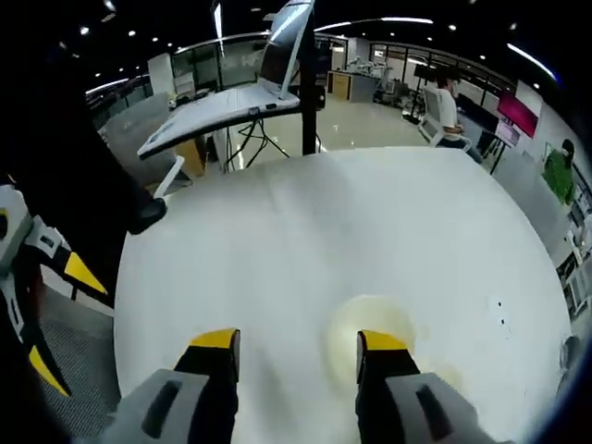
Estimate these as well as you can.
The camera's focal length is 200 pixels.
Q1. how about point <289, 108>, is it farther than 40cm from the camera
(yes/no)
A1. no

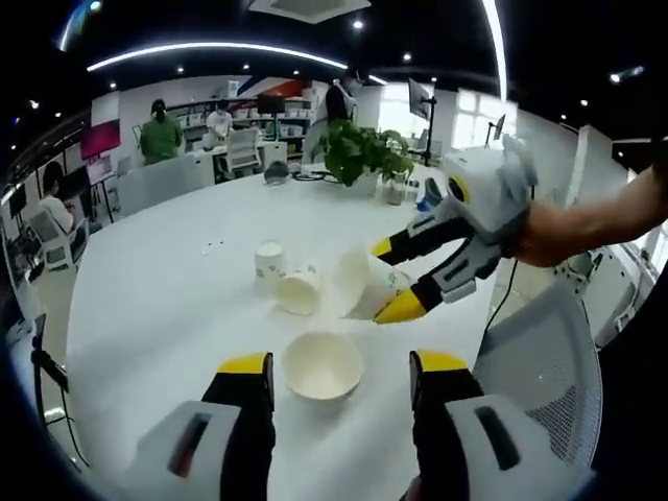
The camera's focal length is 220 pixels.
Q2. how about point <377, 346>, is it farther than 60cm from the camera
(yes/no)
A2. no

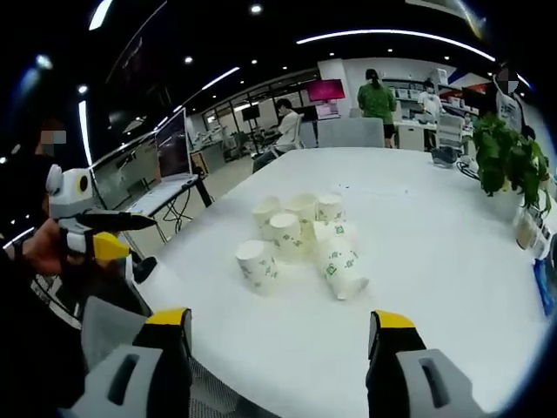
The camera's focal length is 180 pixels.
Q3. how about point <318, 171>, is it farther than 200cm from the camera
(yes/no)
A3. no

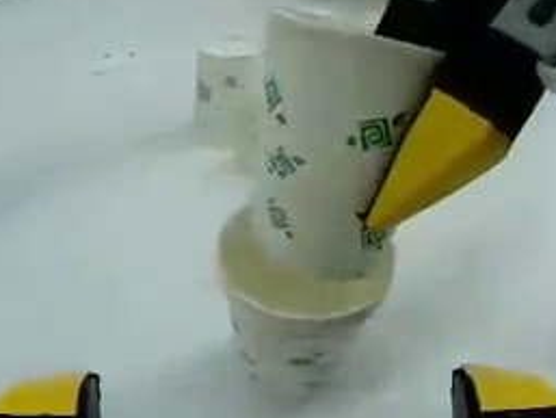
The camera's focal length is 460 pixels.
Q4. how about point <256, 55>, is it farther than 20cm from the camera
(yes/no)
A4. yes

